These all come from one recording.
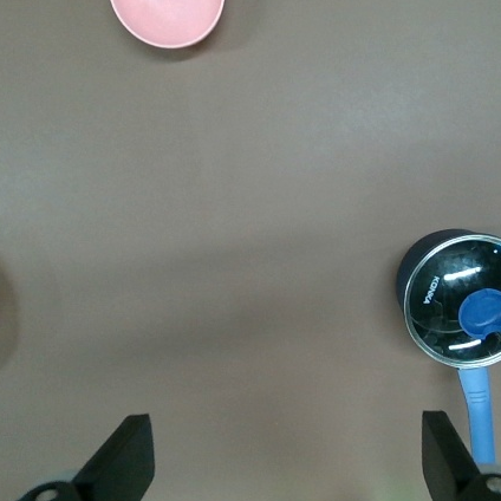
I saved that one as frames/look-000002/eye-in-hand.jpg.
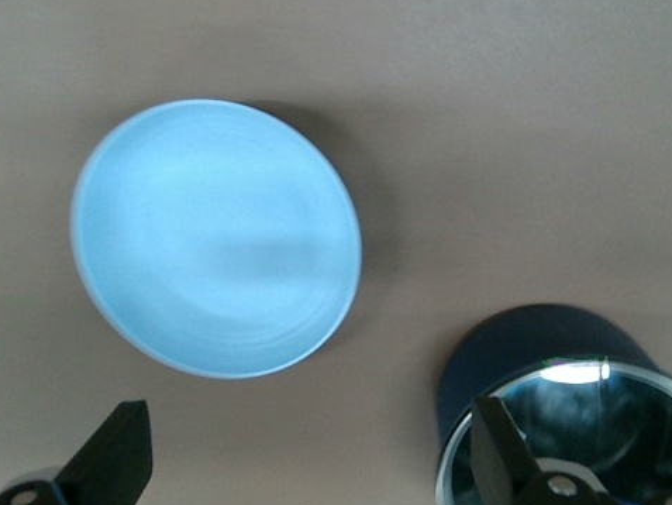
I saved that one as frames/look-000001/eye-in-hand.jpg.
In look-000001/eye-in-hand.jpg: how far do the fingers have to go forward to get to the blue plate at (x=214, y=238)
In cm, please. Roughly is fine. about 23 cm
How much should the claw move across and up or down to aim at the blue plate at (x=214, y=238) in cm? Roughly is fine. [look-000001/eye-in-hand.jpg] left: 8 cm / up: 1 cm
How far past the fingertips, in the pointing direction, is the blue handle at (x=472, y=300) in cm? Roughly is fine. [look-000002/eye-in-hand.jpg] about 37 cm
